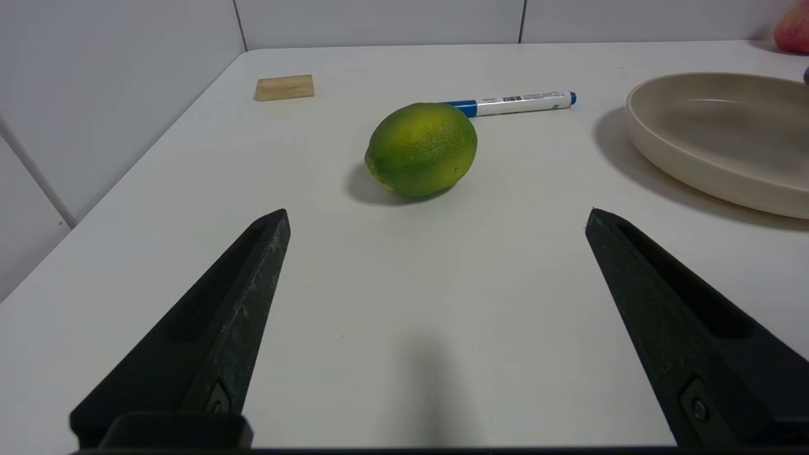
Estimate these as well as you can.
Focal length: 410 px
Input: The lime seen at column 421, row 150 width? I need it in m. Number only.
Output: 0.081
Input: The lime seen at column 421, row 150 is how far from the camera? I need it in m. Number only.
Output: 0.285
